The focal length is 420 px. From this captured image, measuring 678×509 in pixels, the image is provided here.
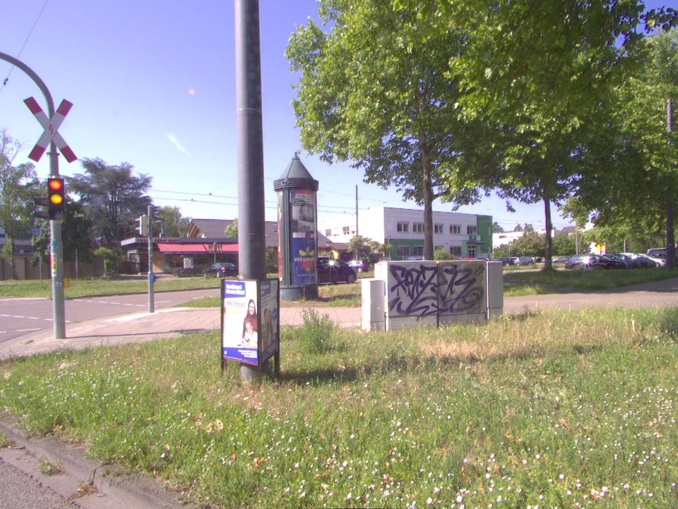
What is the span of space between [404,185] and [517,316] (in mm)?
15301

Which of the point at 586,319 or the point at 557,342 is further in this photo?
the point at 586,319

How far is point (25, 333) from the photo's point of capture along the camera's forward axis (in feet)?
31.4

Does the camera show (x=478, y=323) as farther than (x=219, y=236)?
No

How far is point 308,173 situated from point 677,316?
468 inches

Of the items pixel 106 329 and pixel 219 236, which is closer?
pixel 106 329

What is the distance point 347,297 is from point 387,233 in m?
51.3

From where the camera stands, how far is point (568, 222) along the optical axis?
119 feet

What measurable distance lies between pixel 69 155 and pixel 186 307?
6976 mm

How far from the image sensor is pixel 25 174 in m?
41.0

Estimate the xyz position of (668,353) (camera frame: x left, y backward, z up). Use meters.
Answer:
(-4.26, -5.19, -1.23)

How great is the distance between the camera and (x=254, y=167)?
4.72m

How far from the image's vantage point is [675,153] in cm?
2070

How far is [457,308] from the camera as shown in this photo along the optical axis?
8.82 meters

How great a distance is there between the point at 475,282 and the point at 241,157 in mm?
6063

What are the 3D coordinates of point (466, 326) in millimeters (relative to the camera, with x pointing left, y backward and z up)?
(-2772, -8881, -1499)

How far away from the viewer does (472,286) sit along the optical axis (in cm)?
891

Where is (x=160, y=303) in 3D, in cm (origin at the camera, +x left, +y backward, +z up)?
(678, -1609, -179)

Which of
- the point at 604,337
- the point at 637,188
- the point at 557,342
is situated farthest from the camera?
the point at 637,188

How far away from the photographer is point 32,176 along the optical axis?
4123 cm

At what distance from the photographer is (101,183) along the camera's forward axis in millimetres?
66550

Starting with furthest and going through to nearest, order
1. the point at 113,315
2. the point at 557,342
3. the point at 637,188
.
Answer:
the point at 637,188
the point at 113,315
the point at 557,342

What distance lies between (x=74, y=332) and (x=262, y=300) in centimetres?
714
